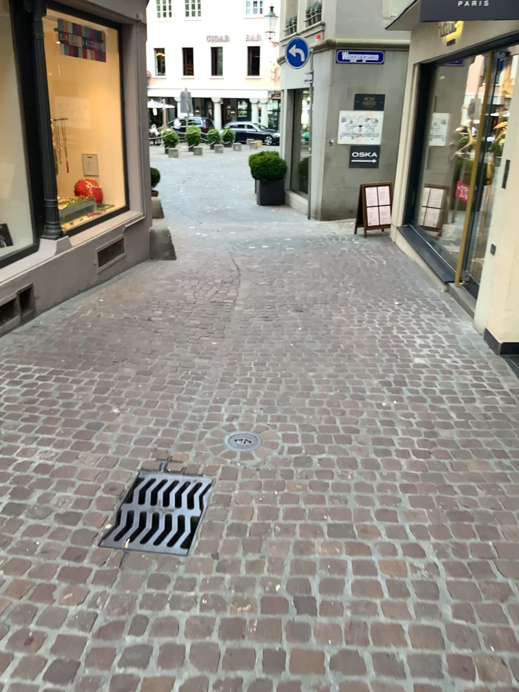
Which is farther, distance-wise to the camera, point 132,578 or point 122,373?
point 122,373

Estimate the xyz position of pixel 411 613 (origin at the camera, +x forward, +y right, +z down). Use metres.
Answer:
(1.93, 0.51, 0.92)

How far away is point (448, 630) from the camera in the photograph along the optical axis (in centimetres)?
187

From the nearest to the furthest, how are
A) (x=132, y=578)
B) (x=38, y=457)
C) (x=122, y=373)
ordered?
1. (x=132, y=578)
2. (x=38, y=457)
3. (x=122, y=373)

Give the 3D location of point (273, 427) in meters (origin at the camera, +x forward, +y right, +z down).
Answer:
(3.23, 0.08, 0.49)

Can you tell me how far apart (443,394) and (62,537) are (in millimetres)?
2402

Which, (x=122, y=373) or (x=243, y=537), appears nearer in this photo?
(x=243, y=537)

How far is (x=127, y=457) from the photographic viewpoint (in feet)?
9.55

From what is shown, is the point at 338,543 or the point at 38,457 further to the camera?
the point at 38,457

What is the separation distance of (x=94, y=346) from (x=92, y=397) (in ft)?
3.09

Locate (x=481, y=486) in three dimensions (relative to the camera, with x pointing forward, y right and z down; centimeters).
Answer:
(265, 102, 68)

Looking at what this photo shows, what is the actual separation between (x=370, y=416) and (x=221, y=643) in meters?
1.79

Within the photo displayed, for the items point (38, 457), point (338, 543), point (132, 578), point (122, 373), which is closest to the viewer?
point (132, 578)

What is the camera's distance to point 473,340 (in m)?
4.64

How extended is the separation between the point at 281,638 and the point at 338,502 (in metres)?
0.78

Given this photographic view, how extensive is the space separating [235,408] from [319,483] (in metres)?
0.92

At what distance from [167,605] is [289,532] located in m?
0.59

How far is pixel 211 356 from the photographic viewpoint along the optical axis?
4.25 meters

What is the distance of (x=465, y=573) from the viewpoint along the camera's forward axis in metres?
2.12

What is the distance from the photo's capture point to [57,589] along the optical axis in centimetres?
203

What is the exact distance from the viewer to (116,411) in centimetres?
336

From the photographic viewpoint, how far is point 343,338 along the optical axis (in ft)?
15.4

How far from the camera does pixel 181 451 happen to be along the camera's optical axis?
2.99 m
